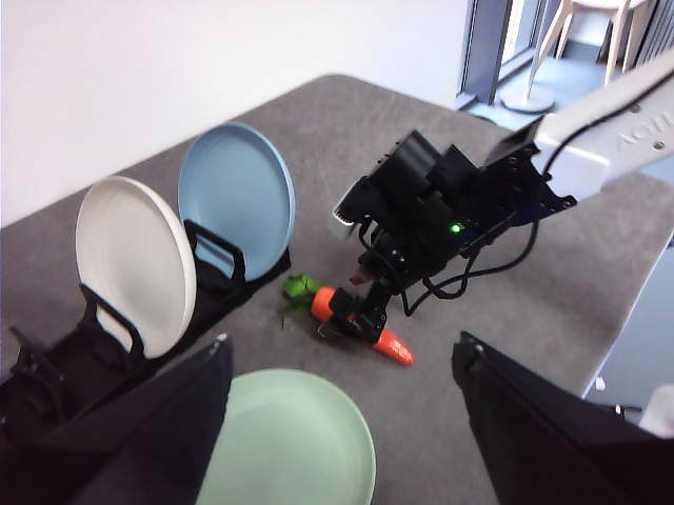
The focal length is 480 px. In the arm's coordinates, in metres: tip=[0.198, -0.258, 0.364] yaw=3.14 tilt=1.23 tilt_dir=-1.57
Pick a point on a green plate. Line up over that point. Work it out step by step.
Green plate: pixel (293, 446)
Going straight down, the gripper lands: below the picture
Gap right in the picture ≈ -0.057 m
Gap up in the picture ≈ 0.156 m
Picture right, in the arm's axes = (cos(yaw), sin(yaw)) = (cos(3.14), sin(3.14)) = (-1.000, 0.002)
Picture up, in the arm's axes = (-sin(yaw), cos(yaw)) = (-0.002, -1.000)
Move = gap right × picture right + gap up × picture up = -0.057 × (-1.000, 0.002) + 0.156 × (-0.002, -1.000) = (0.057, -0.156) m
Goal = tip + move = (0.198, -0.258) + (0.057, -0.156) = (0.255, -0.414) m
Distance to move = √(0.057² + (-0.156)²) = 0.166 m
Lined up to begin with (within 0.02 m)? 0.166 ≥ 0.02, so no
